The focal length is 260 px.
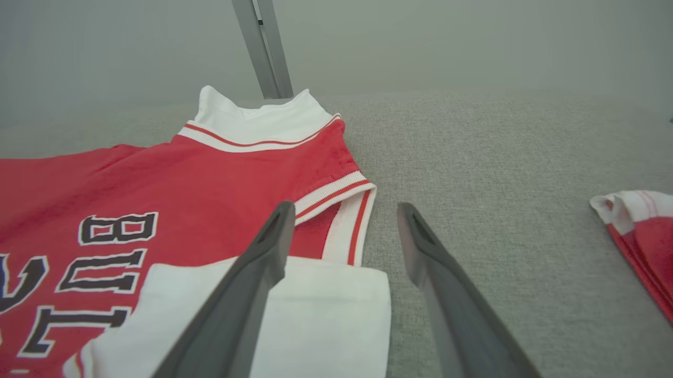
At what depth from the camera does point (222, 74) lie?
0.612 m

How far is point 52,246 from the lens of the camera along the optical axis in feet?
0.575

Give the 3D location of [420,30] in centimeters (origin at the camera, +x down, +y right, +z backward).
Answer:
(-31.2, 17.0, -51.0)

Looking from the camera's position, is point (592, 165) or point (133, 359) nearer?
point (133, 359)

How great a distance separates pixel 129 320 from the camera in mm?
132

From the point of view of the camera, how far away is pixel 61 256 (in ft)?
0.556

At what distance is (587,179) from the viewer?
17.5 centimetres

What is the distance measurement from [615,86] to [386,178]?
710 millimetres

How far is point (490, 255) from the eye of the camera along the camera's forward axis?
0.465 ft

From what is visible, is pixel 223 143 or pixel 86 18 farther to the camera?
pixel 86 18

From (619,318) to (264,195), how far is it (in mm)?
205

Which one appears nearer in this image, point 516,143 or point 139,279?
point 139,279

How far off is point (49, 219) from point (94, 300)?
101mm

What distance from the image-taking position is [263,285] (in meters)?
0.074

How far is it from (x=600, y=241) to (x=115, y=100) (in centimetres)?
95.5

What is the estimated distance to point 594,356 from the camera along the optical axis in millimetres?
105

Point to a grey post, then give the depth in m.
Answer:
[263,48], 0.565 m

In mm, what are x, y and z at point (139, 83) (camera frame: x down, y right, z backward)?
(-261, -493, -642)
